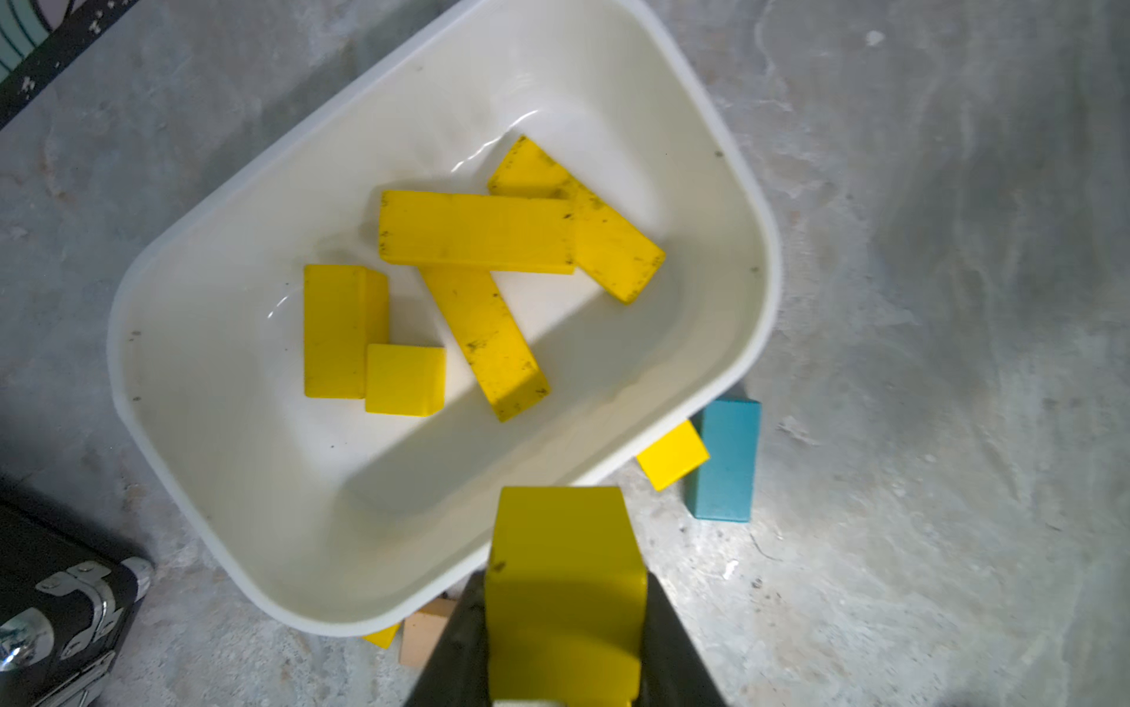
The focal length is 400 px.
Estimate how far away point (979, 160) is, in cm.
20.6
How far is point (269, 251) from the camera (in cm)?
18.0
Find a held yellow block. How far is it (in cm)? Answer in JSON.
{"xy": [562, 532], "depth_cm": 8.1}
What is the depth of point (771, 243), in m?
0.147
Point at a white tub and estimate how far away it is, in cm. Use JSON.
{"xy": [256, 466], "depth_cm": 18.8}
